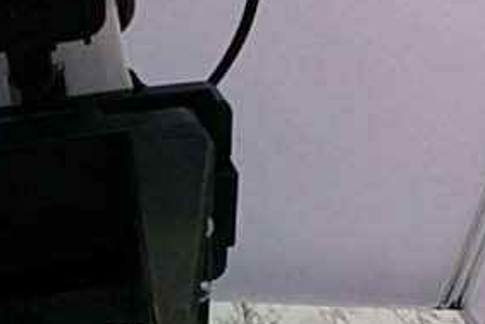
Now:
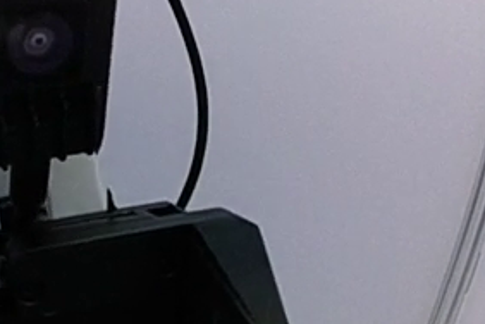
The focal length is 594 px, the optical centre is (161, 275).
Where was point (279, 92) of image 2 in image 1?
out of view
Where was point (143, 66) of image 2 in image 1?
out of view
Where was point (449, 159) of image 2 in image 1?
out of view
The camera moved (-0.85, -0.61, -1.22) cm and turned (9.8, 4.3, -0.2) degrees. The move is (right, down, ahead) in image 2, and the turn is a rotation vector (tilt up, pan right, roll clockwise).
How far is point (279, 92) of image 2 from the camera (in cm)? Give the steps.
In image 1: out of view, so can't triangulate
Depth by eye: about 72.2 cm
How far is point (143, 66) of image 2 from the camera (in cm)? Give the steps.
In image 1: out of view, so can't triangulate
Depth by eye: about 69.0 cm
